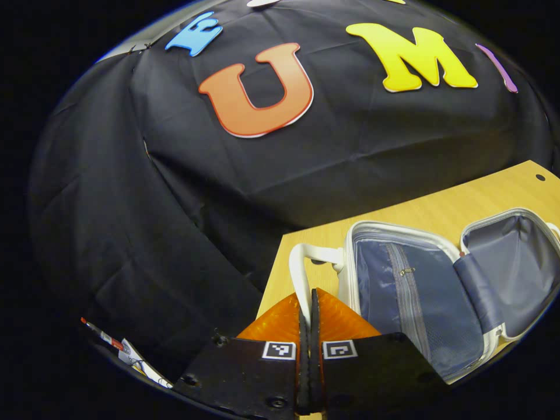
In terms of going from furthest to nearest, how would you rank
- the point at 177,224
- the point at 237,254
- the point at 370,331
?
the point at 237,254
the point at 177,224
the point at 370,331

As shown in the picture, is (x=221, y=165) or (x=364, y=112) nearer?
(x=364, y=112)

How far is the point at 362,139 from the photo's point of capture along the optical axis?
0.373 m

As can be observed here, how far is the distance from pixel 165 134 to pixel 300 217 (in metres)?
0.526

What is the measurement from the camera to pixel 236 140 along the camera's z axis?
18.25 inches

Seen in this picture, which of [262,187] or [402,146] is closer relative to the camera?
[402,146]

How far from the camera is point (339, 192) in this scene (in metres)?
0.455

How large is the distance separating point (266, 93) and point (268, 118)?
8.1 centimetres

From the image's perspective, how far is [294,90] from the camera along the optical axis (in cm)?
36.1

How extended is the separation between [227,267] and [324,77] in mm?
707

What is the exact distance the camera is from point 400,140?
0.341 metres

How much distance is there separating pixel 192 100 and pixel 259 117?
25.4 cm

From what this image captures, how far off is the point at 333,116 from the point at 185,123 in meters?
0.424

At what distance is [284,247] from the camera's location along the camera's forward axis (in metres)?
0.503

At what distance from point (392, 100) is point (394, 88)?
3.9 centimetres

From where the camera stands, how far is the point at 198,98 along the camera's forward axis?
1.396 feet

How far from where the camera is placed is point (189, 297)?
1.708 feet

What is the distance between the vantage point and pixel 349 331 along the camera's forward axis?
75mm

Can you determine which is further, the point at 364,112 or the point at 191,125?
the point at 191,125

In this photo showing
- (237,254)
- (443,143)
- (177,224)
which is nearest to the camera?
(443,143)

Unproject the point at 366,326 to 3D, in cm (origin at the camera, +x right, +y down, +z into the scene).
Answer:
(4.5, 7.5, 7.6)

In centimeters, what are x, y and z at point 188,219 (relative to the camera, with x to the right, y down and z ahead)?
(-30.3, 3.2, 55.3)

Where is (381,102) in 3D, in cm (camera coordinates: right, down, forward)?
(22.0, -28.7, 31.3)
